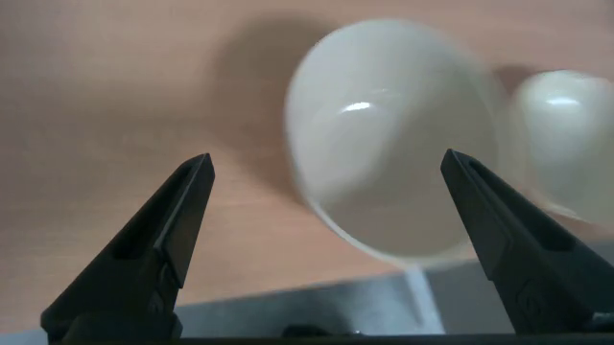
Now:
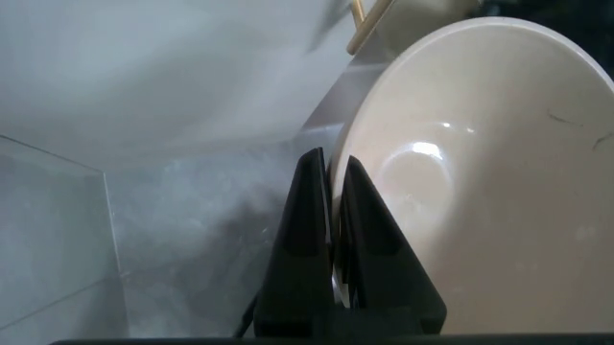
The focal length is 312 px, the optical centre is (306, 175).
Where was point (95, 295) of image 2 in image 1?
out of view
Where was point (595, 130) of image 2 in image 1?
out of view
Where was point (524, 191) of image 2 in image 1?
out of view
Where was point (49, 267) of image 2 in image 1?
out of view
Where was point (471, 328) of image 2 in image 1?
out of view
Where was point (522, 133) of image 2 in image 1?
out of view
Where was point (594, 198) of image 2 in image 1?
out of view
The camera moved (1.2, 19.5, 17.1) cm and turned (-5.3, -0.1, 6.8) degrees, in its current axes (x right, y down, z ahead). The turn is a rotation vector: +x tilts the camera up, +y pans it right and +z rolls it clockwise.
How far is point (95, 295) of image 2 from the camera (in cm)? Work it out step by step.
In image 1: out of view, so can't triangulate
Estimated depth ~ 57.7 cm
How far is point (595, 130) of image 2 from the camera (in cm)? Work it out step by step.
In image 1: out of view, so can't triangulate
Estimated depth ~ 14.1 cm
